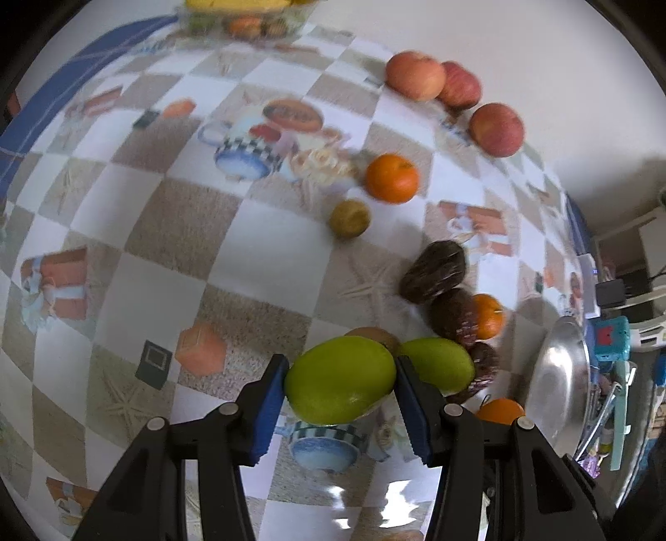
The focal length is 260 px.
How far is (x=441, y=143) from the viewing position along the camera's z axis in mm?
222

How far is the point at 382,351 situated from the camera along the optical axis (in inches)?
4.29

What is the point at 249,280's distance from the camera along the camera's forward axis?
145mm

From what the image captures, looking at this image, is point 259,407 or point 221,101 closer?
point 259,407

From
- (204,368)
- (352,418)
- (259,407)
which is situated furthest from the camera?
(204,368)

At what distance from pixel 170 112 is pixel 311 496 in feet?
1.03

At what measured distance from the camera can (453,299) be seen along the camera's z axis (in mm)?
156

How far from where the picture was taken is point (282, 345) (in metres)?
0.14

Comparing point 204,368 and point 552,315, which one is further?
point 552,315

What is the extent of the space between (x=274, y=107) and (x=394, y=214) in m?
0.14

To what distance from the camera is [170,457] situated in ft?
0.18

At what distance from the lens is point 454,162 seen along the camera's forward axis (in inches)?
8.67

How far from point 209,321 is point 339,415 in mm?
88

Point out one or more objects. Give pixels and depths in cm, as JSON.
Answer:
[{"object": "green mango", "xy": [339, 381], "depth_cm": 9.7}]

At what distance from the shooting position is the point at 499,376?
0.19 m

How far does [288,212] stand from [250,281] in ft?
0.17

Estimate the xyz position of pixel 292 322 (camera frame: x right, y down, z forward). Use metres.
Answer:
(-0.027, 0.017, 0.148)

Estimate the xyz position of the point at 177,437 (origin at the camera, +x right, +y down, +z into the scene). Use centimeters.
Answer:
(-5.2, 4.7, 6.1)
